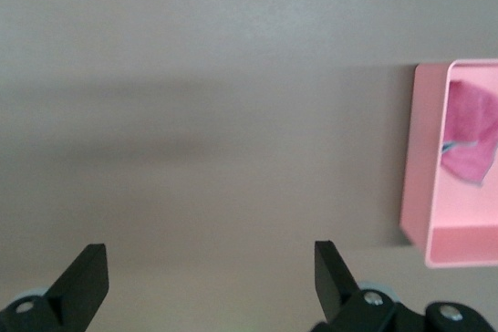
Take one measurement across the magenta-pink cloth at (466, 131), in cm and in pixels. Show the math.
Physical size ≈ 14.8 cm
Endpoints: (448, 169), (487, 91)
Size in the image = √((487 - 448)² + (169 - 91)²) = 87 px
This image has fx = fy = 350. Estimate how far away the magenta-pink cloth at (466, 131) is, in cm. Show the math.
Distance from the camera = focal length · physical size / size in the image = 350 · 14.8 / 87 = 59.5 cm
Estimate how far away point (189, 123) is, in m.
0.589
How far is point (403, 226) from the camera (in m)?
0.628
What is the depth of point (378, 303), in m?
0.101
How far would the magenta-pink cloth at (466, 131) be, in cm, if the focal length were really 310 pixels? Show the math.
Distance from the camera = focal length · physical size / size in the image = 310 · 14.8 / 87 = 52.7 cm
